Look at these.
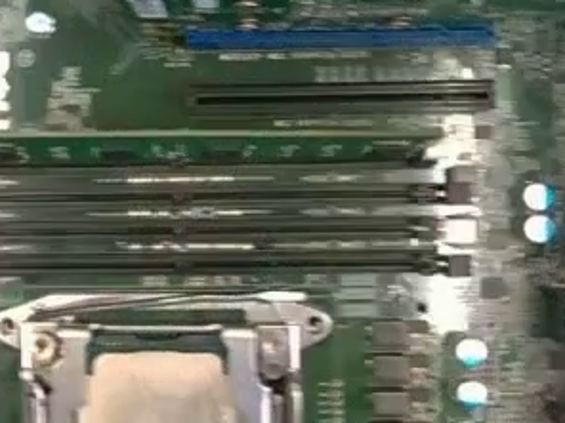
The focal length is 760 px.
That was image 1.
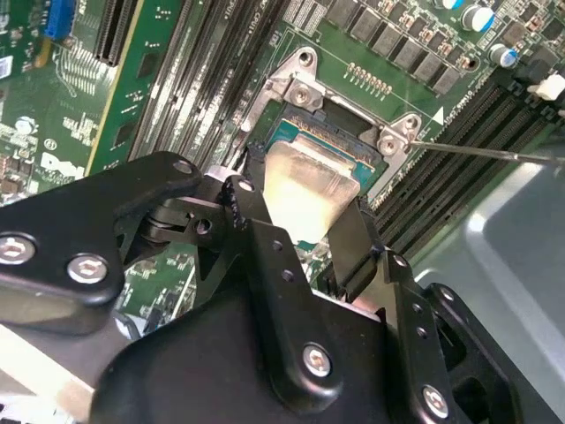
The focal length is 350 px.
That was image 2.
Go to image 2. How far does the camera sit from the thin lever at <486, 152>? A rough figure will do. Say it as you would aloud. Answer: twelve centimetres
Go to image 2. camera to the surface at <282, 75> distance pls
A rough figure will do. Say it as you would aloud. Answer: fourteen centimetres
